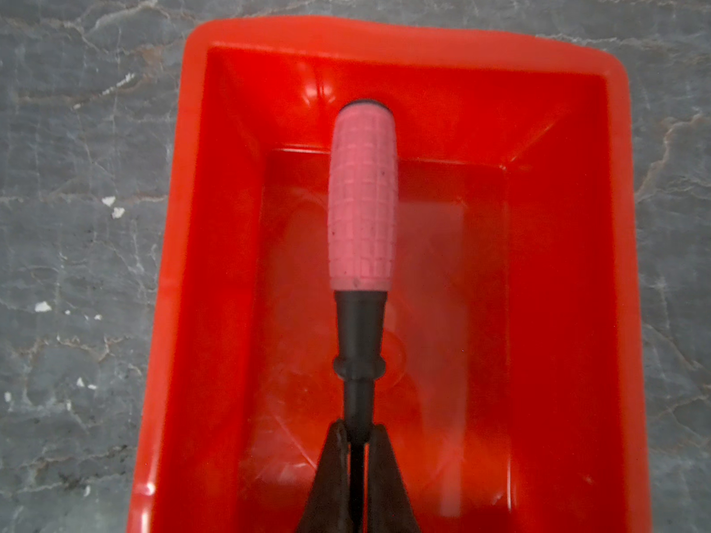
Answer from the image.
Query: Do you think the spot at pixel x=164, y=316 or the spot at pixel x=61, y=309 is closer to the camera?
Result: spot at pixel x=164, y=316
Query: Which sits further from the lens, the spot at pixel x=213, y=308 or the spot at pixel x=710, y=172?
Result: spot at pixel x=710, y=172
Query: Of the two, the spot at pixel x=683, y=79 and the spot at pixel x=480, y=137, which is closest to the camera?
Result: spot at pixel x=480, y=137
